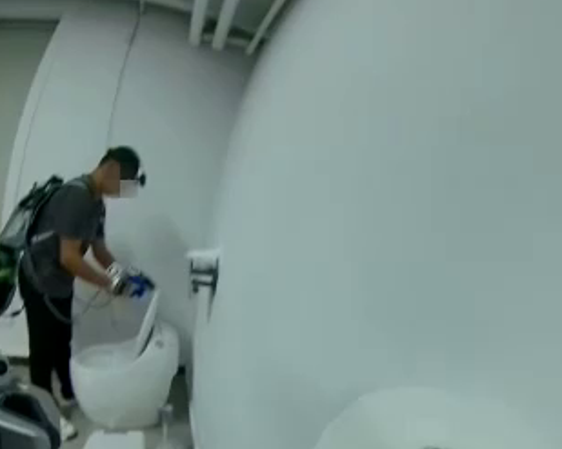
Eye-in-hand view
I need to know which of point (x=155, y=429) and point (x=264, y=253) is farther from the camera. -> point (x=155, y=429)
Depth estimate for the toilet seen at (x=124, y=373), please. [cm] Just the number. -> 118.0
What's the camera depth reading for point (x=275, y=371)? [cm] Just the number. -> 37.7
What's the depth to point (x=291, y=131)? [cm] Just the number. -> 61.0
